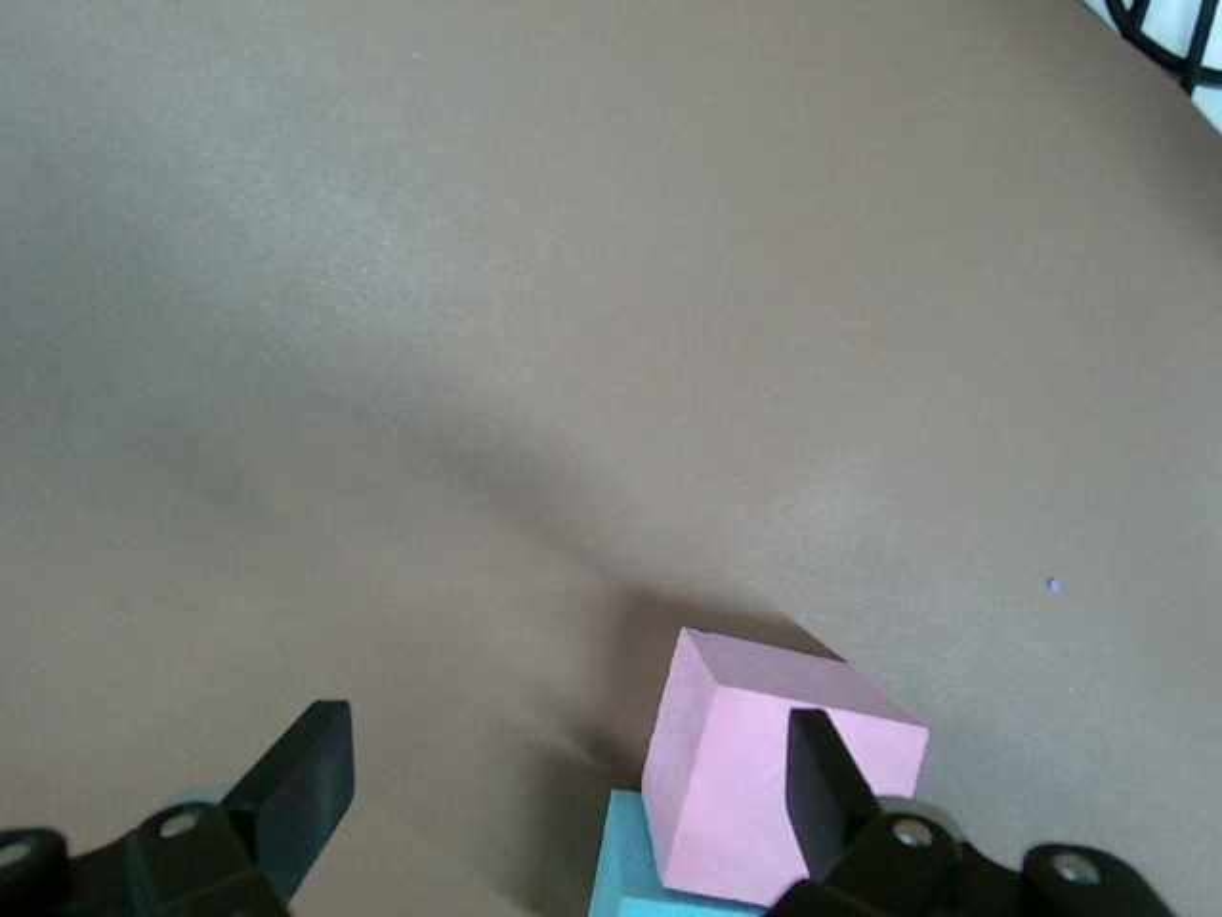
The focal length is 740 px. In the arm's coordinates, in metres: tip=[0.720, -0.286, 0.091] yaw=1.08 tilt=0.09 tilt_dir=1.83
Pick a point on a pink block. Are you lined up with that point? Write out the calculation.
Pink block: at (715, 765)
Spot straight below the gripper: (571, 636)
Gap right in the picture ≈ 0.039 m
Gap up in the picture ≈ -0.021 m
Picture right, in the arm's axes = (cos(yaw), sin(yaw)) = (cos(1.08), sin(1.08)) = (0.471, 0.882)
Picture up, in the arm's axes = (-sin(yaw), cos(yaw)) = (-0.882, 0.471)
Move = gap right × picture right + gap up × picture up = 0.039 × (0.471, 0.882) + (-0.021) × (-0.882, 0.471) = (0.037, 0.025) m
Goal = tip + move = (0.720, -0.286) + (0.037, 0.025) = (0.757, -0.261) m
Length of the move = √(0.037² + 0.025²) = 0.045 m
Lined up (within 0.02 m)? 0.045 ≥ 0.02, so no
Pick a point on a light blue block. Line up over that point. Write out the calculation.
Light blue block: at (631, 889)
Spot straight below the gripper: (571, 636)
Gap right in the picture ≈ 0.015 m
Gap up in the picture ≈ -0.059 m
Picture right, in the arm's axes = (cos(yaw), sin(yaw)) = (cos(1.08), sin(1.08)) = (0.471, 0.882)
Picture up, in the arm's axes = (-sin(yaw), cos(yaw)) = (-0.882, 0.471)
Move = gap right × picture right + gap up × picture up = 0.015 × (0.471, 0.882) + (-0.059) × (-0.882, 0.471) = (0.059, -0.015) m
Goal = tip + move = (0.720, -0.286) + (0.059, -0.015) = (0.779, -0.301) m
Length of the move = √(0.059² + (-0.015)²) = 0.061 m
Lined up before moving (within 0.02 m)? 0.061 ≥ 0.02, so no
